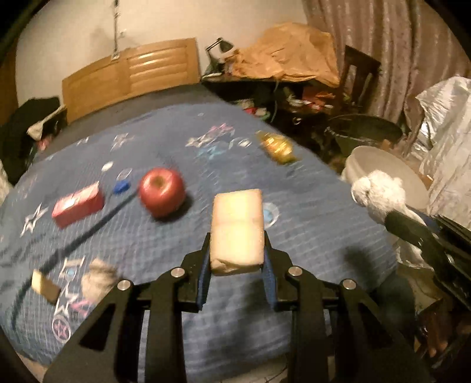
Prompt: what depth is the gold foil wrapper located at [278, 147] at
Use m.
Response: 0.362 meters.

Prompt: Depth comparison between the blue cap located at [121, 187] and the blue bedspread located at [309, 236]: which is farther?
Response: The blue cap.

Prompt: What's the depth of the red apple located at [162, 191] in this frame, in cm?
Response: 24.3 centimeters.

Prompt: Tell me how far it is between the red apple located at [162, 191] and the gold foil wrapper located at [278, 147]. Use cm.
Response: 24.5 centimeters.

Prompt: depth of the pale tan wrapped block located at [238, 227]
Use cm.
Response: 10.6 centimeters.

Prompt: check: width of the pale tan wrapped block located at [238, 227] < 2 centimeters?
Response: No.

